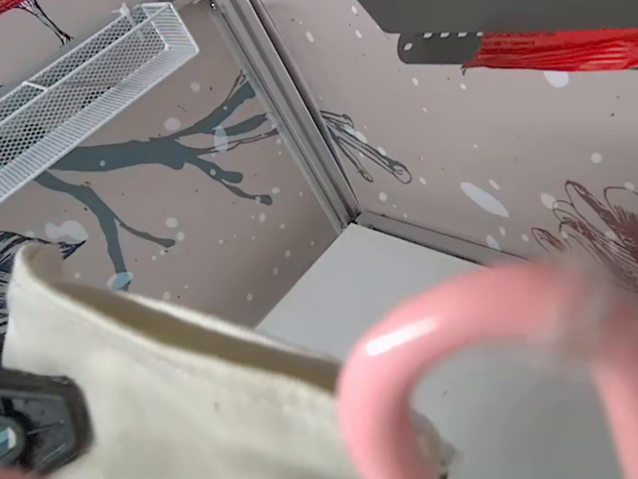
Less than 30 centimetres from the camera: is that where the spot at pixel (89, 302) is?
yes

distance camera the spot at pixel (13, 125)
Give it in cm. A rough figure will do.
62 centimetres

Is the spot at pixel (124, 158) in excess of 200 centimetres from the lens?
no

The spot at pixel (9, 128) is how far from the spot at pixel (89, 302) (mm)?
552 millimetres

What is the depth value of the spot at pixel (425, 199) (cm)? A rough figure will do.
77 centimetres

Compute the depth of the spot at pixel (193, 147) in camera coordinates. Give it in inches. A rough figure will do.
31 inches

